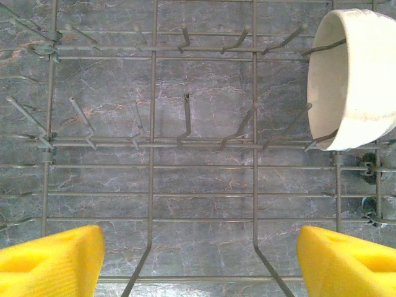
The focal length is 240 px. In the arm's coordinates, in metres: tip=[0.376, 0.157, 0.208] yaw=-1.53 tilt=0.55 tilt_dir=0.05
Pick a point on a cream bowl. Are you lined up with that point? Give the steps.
Cream bowl: at (359, 74)
Going straight down, the gripper lands at: (201, 194)
Gap right in the image ≈ 0.102 m
Gap up in the image ≈ 0.087 m
Image right, in the arm's axes = (cos(yaw), sin(yaw)) = (cos(-1.53), sin(-1.53)) = (0.041, -0.999)
Image up, in the arm's axes = (-sin(yaw), cos(yaw)) = (0.999, 0.041)
Move = gap right × image right + gap up × image up = 0.102 × (0.041, -0.999) + 0.087 × (0.999, 0.041) = (0.091, -0.098) m
Goal = tip + move = (0.376, 0.157) + (0.091, -0.098) = (0.467, 0.059) m
Distance to move = √(0.091² + (-0.098)²) = 0.134 m
Lined up (within 0.02 m)? 0.134 ≥ 0.02, so no
